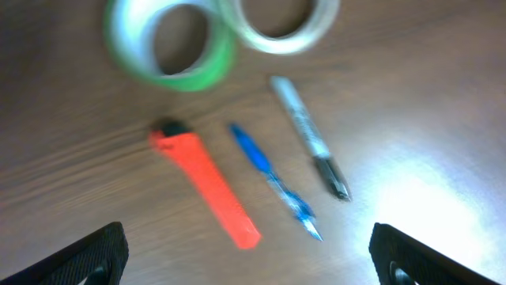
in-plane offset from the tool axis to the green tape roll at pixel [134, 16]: left 0.098 m, then up 0.078 m
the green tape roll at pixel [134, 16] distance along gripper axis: 0.164 m
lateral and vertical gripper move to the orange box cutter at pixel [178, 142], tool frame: left 0.069 m, then down 0.030 m
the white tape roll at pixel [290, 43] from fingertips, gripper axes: right 0.035 m, then up 0.055 m, then forward 0.178 m
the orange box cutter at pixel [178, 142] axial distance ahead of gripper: 0.146 m
